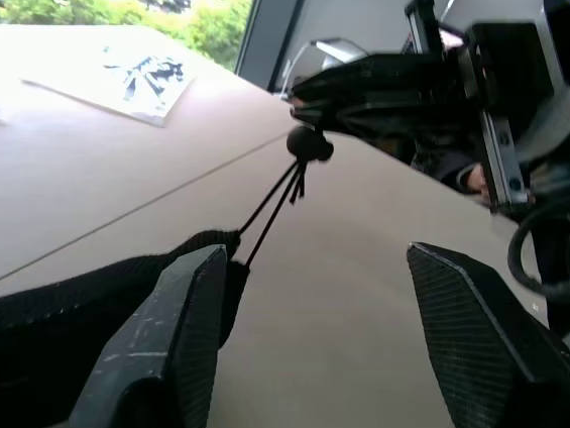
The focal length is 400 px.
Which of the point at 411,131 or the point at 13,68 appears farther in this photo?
the point at 13,68

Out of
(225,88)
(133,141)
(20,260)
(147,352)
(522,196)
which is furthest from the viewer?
(225,88)

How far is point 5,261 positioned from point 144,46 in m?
0.548

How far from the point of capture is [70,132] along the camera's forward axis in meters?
0.414

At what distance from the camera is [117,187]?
0.363m

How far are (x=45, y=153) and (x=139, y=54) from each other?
358 millimetres

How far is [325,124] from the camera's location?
193mm

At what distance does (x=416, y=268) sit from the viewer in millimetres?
103

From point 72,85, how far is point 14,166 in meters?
0.199

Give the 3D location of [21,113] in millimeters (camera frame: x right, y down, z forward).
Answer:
(-271, -104, 409)

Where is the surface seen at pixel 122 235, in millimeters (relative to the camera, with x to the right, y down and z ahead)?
(-125, 17, 308)

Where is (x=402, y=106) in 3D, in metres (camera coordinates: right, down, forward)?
(0.052, -0.048, 0.182)

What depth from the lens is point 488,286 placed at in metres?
0.074

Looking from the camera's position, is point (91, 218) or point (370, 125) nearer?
point (370, 125)

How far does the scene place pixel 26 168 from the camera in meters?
0.342

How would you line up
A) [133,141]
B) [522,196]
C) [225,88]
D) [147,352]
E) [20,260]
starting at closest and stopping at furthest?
[147,352]
[522,196]
[20,260]
[133,141]
[225,88]

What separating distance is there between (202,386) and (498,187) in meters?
0.151

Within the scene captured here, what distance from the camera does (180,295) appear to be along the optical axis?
7.1cm

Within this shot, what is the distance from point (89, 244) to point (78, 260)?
1.9 cm

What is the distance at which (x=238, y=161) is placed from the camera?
479 mm

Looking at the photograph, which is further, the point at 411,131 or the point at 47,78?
the point at 47,78

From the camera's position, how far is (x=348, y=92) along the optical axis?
0.602 ft

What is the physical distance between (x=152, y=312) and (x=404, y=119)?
0.155 m
